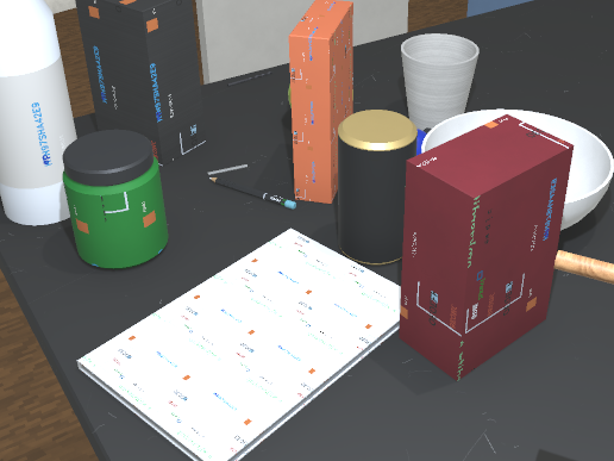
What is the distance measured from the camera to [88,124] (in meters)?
0.976

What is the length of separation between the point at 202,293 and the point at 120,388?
113 mm

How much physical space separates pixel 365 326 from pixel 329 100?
214 mm

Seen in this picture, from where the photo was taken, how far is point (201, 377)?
2.091 feet

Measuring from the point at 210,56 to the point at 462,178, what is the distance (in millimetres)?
1834

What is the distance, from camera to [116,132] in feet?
2.463

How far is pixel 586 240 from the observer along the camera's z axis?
0.773 meters

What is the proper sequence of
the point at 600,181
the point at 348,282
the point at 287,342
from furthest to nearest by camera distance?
the point at 600,181, the point at 348,282, the point at 287,342

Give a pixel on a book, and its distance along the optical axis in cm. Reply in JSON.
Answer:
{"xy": [248, 348], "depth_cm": 66.0}

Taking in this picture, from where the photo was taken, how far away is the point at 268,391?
62.3cm

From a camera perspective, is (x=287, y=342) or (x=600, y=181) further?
(x=600, y=181)

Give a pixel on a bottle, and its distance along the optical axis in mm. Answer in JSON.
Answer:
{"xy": [12, 63], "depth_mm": 725}

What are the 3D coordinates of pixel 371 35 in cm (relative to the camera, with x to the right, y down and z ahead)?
(19.3, -58.4, 254.9)

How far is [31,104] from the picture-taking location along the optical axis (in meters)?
0.750

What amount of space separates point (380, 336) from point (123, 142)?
10.68 inches

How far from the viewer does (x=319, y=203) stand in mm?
835

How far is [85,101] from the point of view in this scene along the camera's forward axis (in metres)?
2.568

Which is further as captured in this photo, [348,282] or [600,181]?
[600,181]

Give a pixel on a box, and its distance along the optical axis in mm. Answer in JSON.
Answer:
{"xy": [481, 241], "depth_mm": 570}

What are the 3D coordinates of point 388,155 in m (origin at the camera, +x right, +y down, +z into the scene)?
(0.065, -0.060, 0.684)
